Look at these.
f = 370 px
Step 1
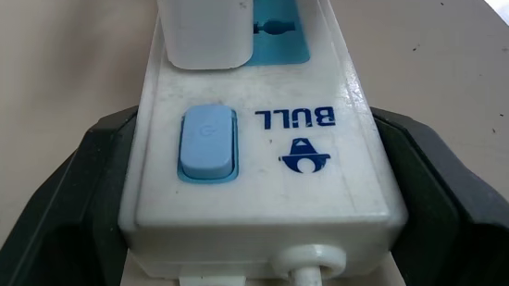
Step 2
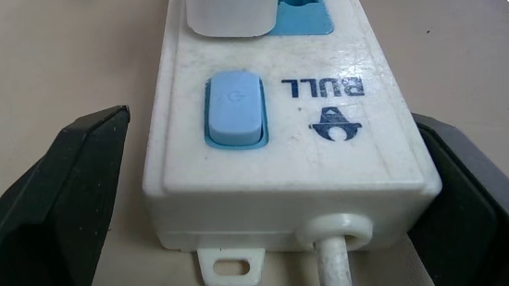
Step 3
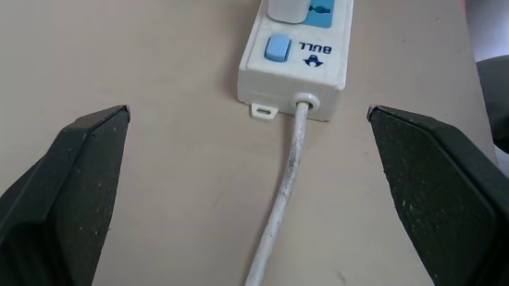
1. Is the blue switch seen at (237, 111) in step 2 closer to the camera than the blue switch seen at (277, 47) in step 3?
yep
